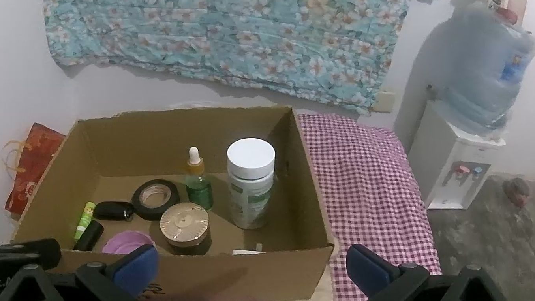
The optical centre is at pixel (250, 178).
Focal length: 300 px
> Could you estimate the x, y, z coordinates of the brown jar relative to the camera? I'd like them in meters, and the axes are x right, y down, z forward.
(-0.075, 0.056, 0.309)
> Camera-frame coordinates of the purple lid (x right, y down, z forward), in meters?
(-0.151, 0.078, 0.319)
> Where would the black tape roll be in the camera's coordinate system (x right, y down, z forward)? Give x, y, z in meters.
(-0.135, 0.030, 0.389)
